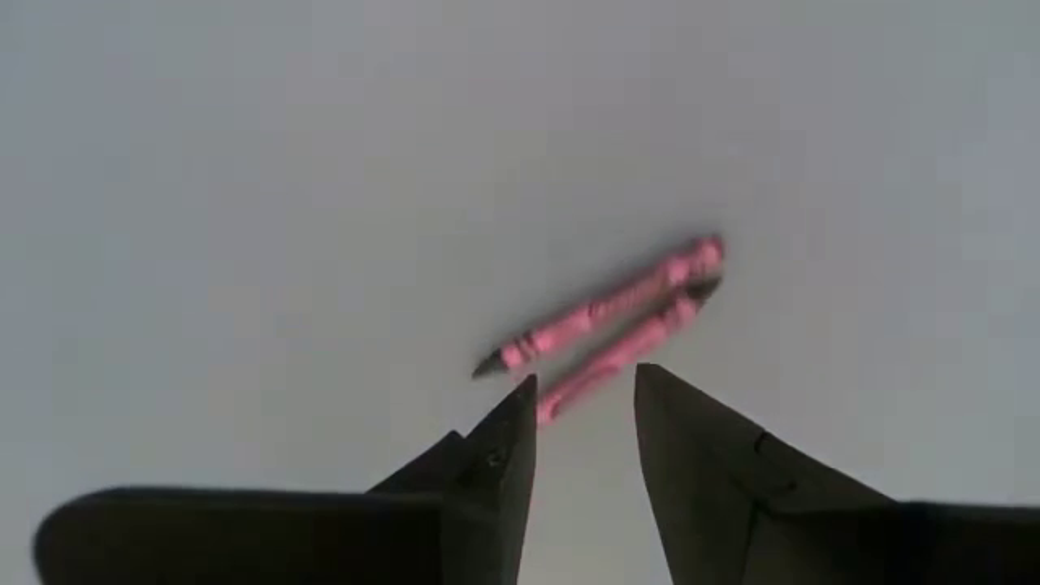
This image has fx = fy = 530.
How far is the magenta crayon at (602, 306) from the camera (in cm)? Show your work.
Physical size: about 9.3 cm
Edge pixels: (478, 366), (721, 250)
Apparent size = sqrt((721 - 478)^2 + (366 - 250)^2) = 269 px
Distance = focal length * physical size / apparent size = 530 * 9.3 / 269 = 18.3 cm
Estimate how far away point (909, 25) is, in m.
0.162
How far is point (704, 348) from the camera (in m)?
0.188
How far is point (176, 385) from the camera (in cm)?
19.2
